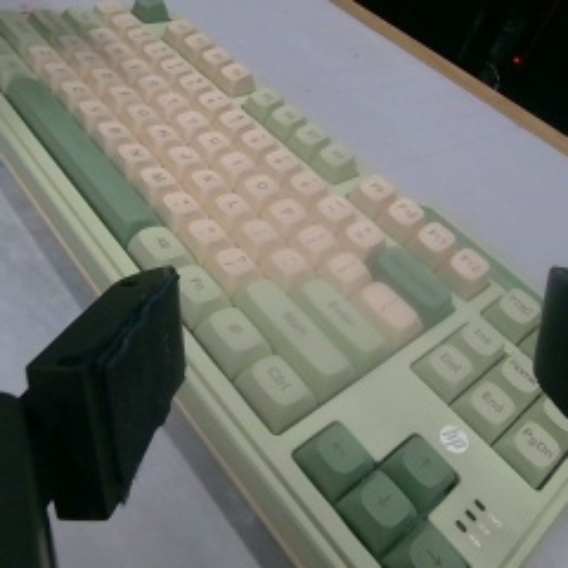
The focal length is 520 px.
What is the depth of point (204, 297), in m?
0.179
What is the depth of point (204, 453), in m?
0.170
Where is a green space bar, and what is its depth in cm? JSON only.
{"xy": [112, 197], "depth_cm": 20.3}
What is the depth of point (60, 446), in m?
0.066
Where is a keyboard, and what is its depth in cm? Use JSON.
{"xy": [405, 457], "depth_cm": 15.7}
